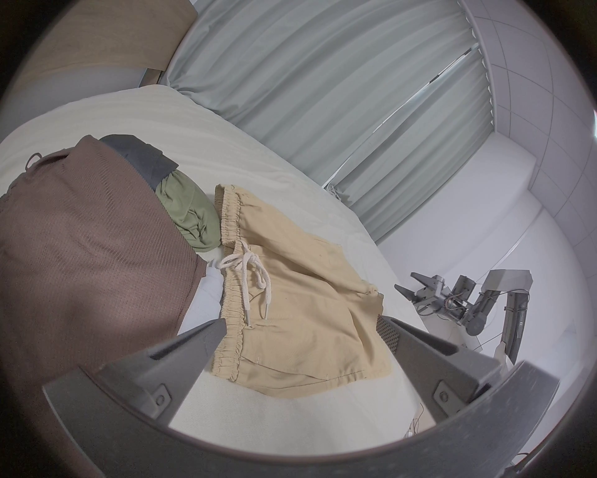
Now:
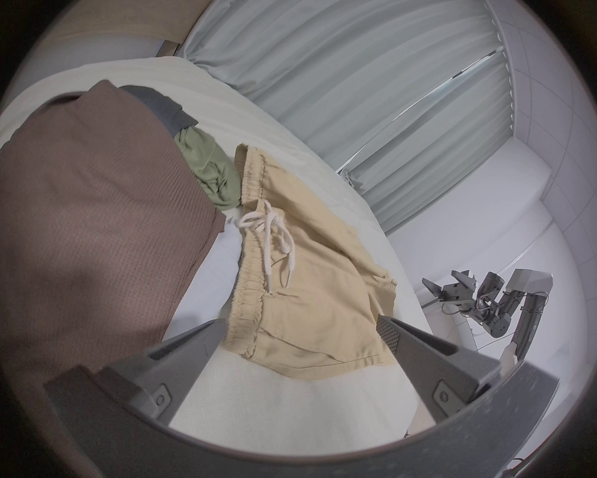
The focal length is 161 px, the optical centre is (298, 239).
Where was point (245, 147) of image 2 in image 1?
[223, 188]
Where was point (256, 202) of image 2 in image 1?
[233, 242]
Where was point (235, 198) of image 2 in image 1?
[216, 240]
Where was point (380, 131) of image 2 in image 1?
[362, 143]
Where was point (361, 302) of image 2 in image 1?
[342, 323]
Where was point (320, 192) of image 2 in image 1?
[303, 214]
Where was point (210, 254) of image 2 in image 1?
[195, 299]
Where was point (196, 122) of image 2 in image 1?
[176, 165]
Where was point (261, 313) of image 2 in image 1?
[241, 344]
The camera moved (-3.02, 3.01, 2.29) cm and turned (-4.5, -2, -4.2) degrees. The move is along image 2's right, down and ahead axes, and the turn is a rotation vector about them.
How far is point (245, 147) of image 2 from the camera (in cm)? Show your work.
Same point in image 1: (223, 188)
Lens distortion: too large to triangulate
Depth by eye: about 23.0 cm
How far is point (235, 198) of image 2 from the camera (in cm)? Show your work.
Same point in image 1: (216, 240)
Lens distortion: too large to triangulate
Depth by eye: about 20.4 cm
